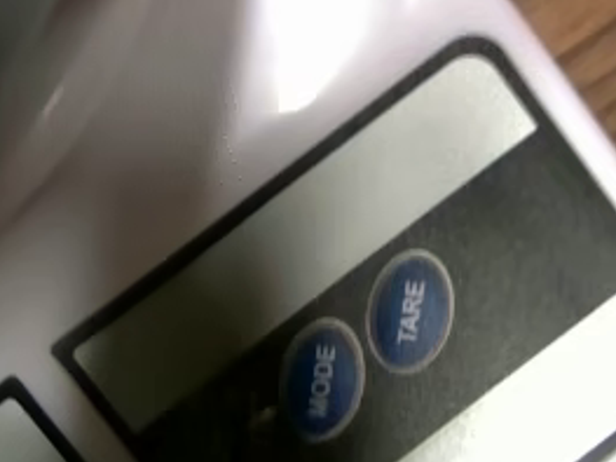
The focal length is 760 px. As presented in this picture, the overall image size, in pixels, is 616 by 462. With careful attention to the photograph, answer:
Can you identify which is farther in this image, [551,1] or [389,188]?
[551,1]

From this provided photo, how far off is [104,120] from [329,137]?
2.8cm

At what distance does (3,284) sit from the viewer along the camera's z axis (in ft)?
0.309

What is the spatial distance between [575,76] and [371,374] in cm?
5.6

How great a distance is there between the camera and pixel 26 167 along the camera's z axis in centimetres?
9.5

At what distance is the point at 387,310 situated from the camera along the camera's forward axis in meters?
0.100

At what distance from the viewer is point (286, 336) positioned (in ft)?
0.323

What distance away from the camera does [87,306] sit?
95mm

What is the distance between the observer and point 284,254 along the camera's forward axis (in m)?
0.097

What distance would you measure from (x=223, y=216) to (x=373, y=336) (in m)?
0.025

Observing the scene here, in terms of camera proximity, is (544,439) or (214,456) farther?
(544,439)

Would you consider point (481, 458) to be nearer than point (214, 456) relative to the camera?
No

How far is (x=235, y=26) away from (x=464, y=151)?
33 mm

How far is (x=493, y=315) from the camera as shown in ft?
0.333

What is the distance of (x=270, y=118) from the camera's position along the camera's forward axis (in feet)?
0.312

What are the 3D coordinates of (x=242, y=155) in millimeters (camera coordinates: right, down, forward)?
(-8, -10, 95)

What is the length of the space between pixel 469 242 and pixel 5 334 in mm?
60

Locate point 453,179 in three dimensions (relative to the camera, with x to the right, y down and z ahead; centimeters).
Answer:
(1.8, -0.7, 9.8)

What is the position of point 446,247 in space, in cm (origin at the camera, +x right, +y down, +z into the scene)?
(1.7, 0.2, 9.9)

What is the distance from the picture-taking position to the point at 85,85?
0.093 meters
